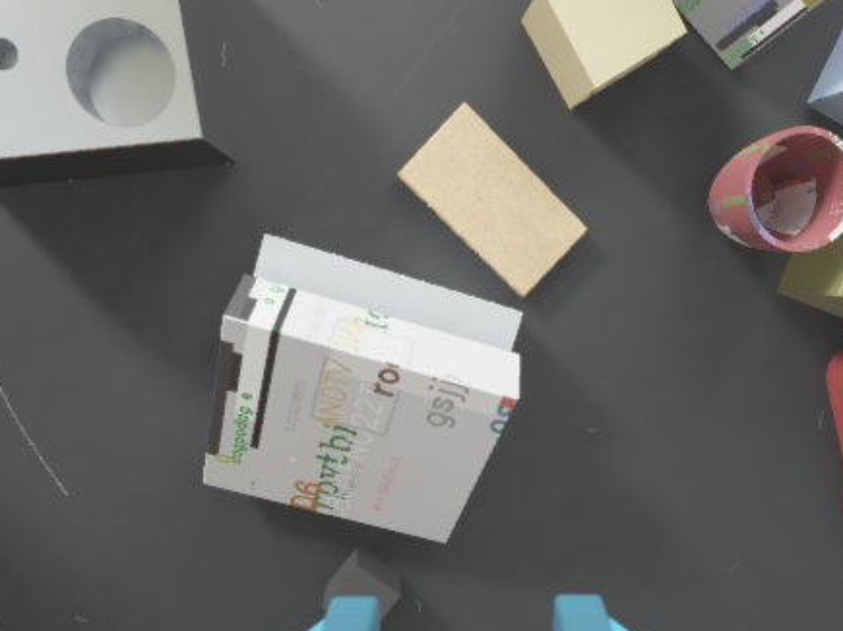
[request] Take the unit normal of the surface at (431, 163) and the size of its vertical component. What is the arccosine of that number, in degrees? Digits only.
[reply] 0
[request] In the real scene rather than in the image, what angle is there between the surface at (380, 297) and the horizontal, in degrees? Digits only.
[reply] 0
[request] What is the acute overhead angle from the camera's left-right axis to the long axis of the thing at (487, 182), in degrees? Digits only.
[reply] 43
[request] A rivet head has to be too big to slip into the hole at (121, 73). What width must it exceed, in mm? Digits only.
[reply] 40
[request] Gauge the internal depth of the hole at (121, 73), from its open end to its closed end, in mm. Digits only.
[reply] 22
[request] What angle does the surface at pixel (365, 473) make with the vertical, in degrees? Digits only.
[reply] 55
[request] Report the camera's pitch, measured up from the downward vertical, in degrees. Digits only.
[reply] 5
